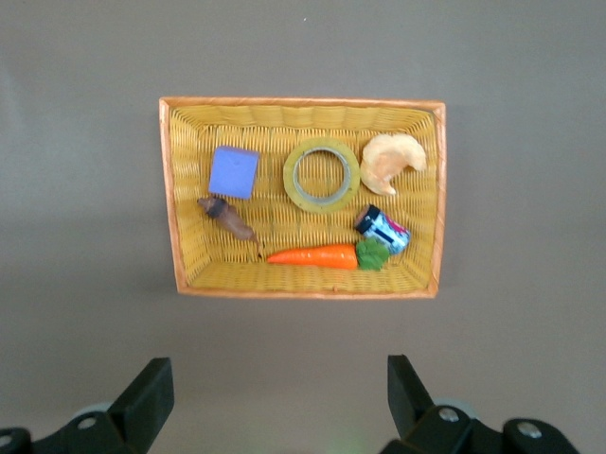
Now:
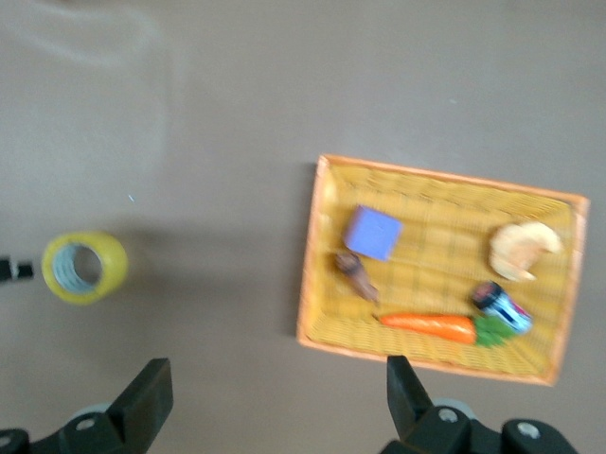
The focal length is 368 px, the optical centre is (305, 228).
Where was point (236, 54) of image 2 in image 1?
[62, 0]
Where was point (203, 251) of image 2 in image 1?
[79, 217]
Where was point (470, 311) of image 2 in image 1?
[353, 237]
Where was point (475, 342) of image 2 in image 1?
[358, 267]
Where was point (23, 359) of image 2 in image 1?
out of view
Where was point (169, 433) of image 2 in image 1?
[90, 395]
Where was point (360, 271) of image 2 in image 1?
[227, 213]
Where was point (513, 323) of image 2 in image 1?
[393, 242]
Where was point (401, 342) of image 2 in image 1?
[286, 277]
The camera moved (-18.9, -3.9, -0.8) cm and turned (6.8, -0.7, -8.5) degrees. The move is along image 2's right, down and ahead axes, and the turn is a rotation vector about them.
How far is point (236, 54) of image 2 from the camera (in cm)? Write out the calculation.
Same point in image 1: (62, 0)
Lens distortion: small
Without the rotation = (62, 0) rotated by (-6.8, 0.7, 8.5) degrees = (115, 28)
Parallax in x = 115 - 236 = -121 px
Pixels from centre = 115 - 305 = -190 px
Depth = (focal length * move right - pixels from centre * move ahead) / parallax = (368 * (-18.9) - (-190) * (-0.8)) / (-121) = (-6955.2 - 152) / (-121) = -7107.2 / (-121) = 58.7 cm
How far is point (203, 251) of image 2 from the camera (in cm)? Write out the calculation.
Same point in image 1: (79, 217)
Lens distortion: small
Without the rotation = (79, 217) rotated by (-6.8, 0.7, 8.5) degrees = (86, 228)
Parallax in x = 86 - 203 = -117 px
Pixels from centre = 86 - 305 = -219 px
Depth = (focal length * move right - pixels from centre * move ahead) / parallax = (368 * (-18.9) - (-219) * (-0.8)) / (-117) = (-6955.2 - 175.2) / (-117) = -7130.4 / (-117) = 60.9 cm
